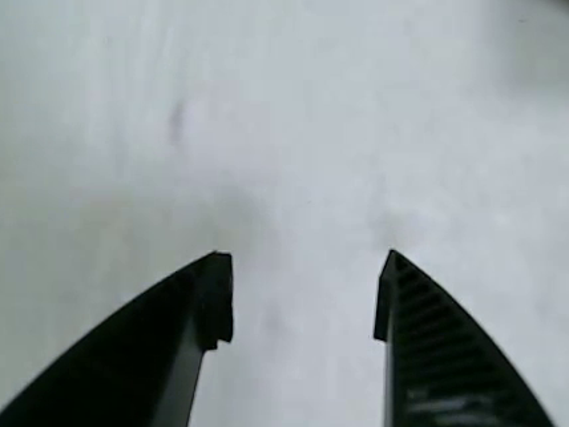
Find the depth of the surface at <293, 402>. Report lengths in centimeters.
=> 17.3 centimeters
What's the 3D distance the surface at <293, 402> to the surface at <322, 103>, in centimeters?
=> 8.9 centimeters
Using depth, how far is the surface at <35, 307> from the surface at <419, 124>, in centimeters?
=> 13.0 centimeters
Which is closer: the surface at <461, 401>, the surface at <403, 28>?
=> the surface at <461, 401>
